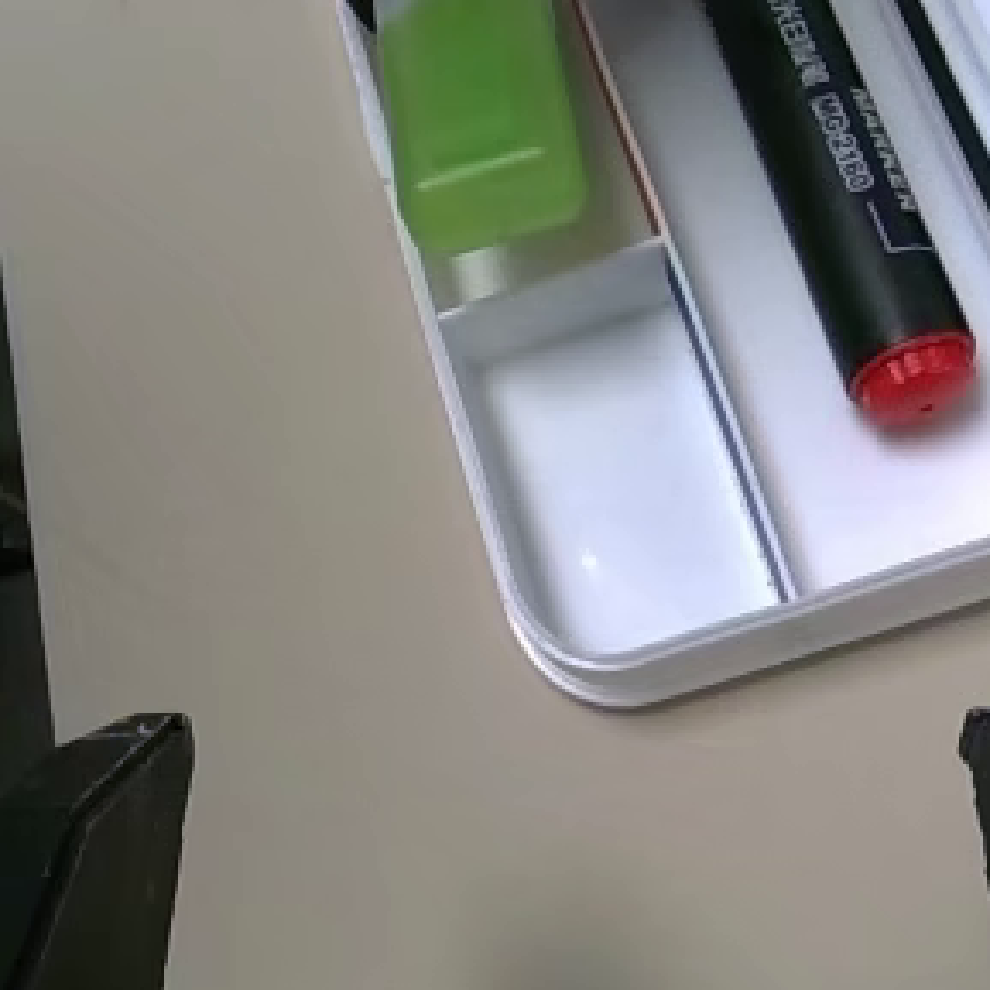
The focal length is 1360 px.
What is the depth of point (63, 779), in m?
0.103
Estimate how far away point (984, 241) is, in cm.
19.4
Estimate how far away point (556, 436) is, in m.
0.204
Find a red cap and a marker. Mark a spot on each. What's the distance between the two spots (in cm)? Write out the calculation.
Red cap: pixel (923, 375), depth ≈ 18.2 cm
Marker: pixel (885, 299), depth ≈ 18.5 cm
Difference in the image plane ≈ 1.2 cm
Depth difference = 18.5 - 18.2 = 0.3 cm
Straight-line distance = √(difference in the image plane² + depth difference²) = √(1.2² + 0.3²) = 1.2 cm
